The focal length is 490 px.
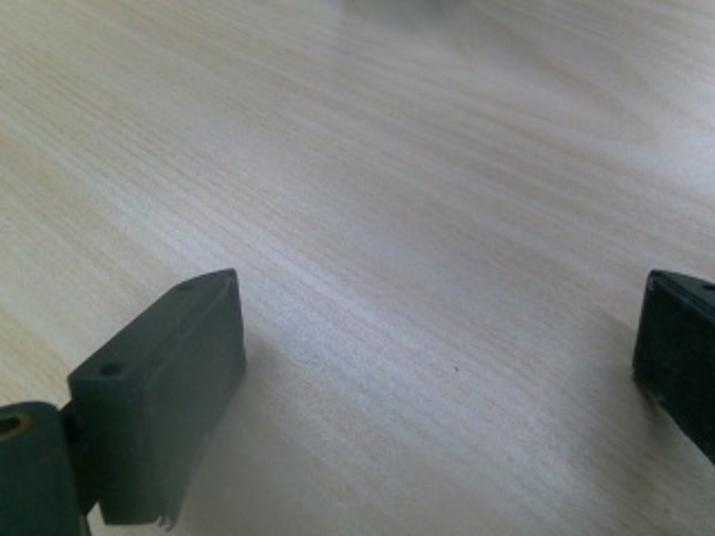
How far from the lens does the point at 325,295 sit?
4.34 inches

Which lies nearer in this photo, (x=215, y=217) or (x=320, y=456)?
(x=320, y=456)

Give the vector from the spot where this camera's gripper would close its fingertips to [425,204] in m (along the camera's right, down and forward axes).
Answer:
(-0.001, -0.024, 0.009)

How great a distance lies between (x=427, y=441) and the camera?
0.307 ft

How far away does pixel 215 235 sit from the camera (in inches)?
4.73

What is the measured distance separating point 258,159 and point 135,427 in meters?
0.083

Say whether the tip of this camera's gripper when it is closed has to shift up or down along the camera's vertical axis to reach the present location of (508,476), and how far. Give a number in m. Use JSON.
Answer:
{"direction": "down", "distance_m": 0.031}

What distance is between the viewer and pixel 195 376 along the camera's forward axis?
7.8 cm

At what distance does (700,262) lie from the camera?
10.6 centimetres

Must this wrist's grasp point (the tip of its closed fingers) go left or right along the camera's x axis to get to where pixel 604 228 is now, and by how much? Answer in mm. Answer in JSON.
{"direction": "right", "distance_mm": 42}

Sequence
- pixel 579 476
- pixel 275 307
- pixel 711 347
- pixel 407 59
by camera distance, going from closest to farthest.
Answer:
1. pixel 711 347
2. pixel 579 476
3. pixel 275 307
4. pixel 407 59

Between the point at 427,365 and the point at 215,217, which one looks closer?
the point at 427,365

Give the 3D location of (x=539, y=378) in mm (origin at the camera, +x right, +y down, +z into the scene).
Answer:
(38, 23, 97)

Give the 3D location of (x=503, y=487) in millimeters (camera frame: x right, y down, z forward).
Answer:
(27, 41, 88)

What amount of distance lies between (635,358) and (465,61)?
9.7cm

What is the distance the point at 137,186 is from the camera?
0.424 ft

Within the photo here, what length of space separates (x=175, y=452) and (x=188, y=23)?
0.140 m

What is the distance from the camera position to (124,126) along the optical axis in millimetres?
140

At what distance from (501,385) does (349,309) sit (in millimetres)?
36

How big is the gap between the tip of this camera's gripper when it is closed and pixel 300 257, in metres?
0.033

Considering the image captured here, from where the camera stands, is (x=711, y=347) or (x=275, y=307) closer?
(x=711, y=347)

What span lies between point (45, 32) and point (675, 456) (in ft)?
0.687

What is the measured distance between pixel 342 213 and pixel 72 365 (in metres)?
0.068

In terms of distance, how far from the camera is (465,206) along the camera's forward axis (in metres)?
0.119

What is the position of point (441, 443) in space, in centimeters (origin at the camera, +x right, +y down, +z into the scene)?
(1.6, 3.4, 9.3)

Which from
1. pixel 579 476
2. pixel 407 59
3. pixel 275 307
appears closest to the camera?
pixel 579 476

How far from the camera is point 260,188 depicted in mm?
126
